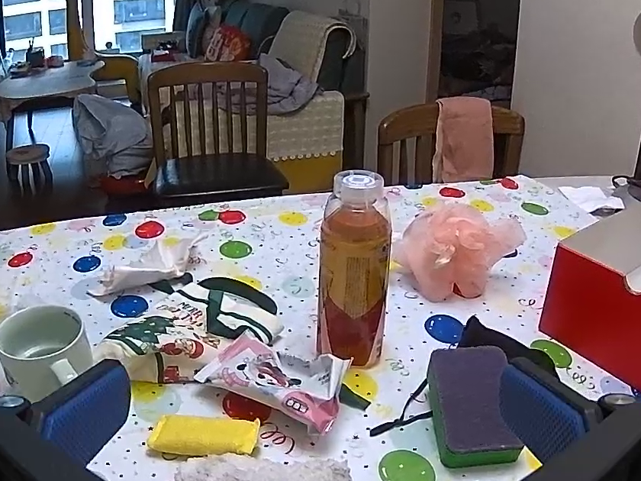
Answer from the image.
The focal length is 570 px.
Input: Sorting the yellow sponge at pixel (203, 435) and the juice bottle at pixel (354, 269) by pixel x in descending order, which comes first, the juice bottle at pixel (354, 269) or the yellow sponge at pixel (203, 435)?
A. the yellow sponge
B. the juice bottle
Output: B
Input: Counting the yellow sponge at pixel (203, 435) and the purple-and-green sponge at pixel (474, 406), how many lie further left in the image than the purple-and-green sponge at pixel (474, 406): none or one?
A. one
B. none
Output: A
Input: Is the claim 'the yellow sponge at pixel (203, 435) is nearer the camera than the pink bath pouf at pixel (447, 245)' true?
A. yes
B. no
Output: A
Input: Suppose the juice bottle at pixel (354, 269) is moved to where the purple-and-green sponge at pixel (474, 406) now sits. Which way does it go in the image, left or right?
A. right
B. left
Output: A
